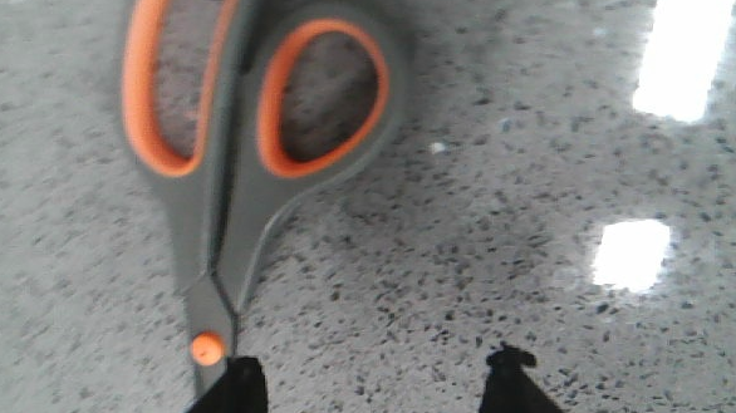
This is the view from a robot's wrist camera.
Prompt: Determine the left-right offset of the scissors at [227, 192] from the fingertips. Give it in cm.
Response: About 4.0 centimetres left.

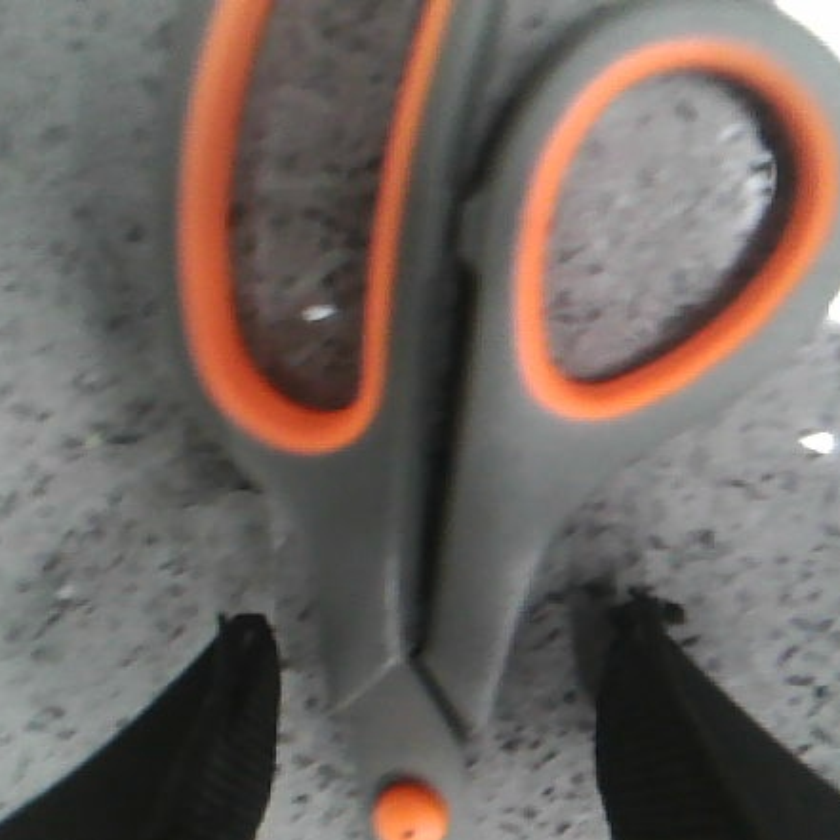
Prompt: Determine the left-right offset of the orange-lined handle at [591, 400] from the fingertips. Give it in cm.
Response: About 1.8 centimetres right.

